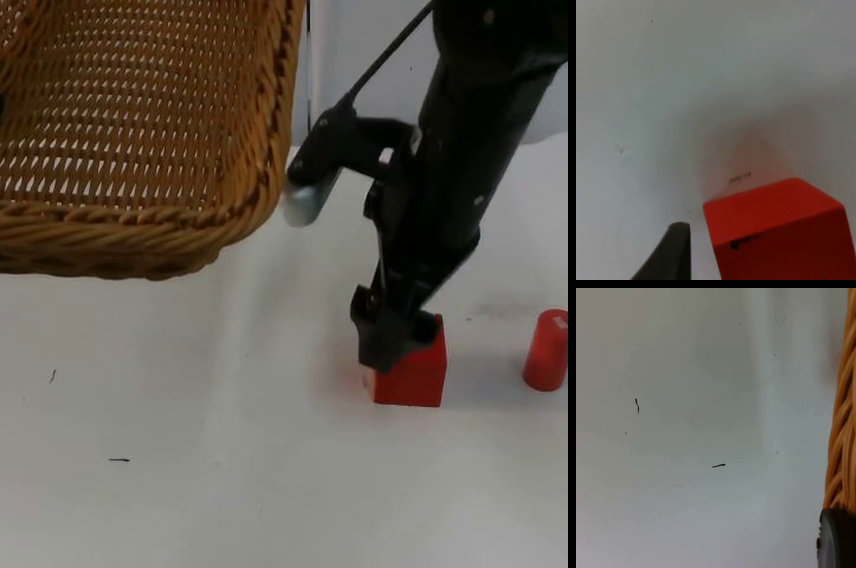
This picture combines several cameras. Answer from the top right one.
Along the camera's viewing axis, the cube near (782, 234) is 13.0 cm out.
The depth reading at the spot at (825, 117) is 17.4 cm.
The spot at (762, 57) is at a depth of 16.7 cm.
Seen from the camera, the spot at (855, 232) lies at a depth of 18.2 cm.
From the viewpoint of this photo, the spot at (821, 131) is 17.4 cm away.
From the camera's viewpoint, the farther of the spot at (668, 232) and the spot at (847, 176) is the spot at (847, 176).
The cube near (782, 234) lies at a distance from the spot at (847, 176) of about 6.5 cm.
